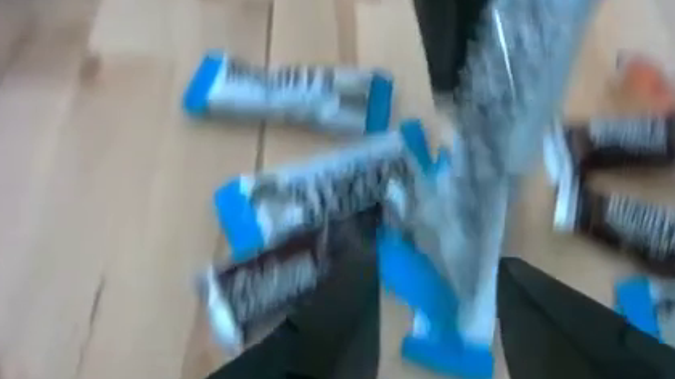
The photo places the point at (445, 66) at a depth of 0.116 m.
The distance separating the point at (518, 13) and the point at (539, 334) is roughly 0.067 m.
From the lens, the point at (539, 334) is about 0.079 m away.
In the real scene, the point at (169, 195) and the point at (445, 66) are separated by 0.143 m, point to point.
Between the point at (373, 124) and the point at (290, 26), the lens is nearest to the point at (373, 124).
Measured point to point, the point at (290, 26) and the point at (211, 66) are 0.052 m apart.
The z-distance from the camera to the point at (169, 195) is 0.221 m.
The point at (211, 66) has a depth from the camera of 0.245 m.
